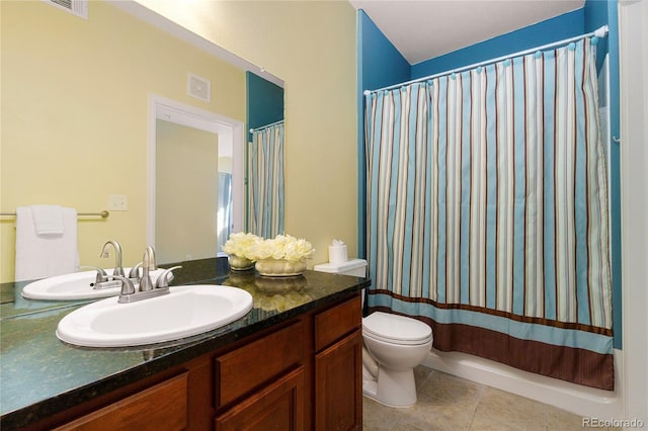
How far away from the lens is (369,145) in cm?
235

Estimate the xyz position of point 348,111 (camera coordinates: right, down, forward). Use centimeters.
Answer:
(19, -78, 227)

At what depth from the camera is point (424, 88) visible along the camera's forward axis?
2.10 metres

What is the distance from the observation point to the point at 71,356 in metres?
0.58

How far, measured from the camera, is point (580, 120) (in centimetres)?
161

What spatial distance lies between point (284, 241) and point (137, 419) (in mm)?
833

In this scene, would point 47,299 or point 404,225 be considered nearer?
point 47,299

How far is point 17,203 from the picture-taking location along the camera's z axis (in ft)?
2.60

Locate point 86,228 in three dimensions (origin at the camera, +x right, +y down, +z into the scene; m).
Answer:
(-0.72, 0.04, 0.91)

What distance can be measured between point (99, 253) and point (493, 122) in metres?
2.09

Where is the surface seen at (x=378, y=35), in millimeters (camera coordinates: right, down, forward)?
(450, -1494, 2504)

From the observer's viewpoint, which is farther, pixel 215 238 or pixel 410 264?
pixel 410 264

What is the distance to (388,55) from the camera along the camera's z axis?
266 cm

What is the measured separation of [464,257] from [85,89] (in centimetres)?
202

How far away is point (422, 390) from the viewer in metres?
1.87

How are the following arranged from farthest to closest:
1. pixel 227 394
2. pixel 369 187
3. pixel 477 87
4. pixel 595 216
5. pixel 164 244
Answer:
pixel 369 187 → pixel 477 87 → pixel 595 216 → pixel 164 244 → pixel 227 394

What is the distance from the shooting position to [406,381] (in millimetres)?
1724

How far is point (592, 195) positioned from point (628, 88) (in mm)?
529

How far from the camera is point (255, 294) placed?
3.42 feet

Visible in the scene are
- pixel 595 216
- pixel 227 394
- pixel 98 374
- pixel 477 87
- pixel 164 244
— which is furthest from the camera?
pixel 477 87

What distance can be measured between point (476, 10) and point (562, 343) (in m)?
2.33

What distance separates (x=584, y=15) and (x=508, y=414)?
2.77 m

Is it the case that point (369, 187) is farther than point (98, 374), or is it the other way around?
point (369, 187)
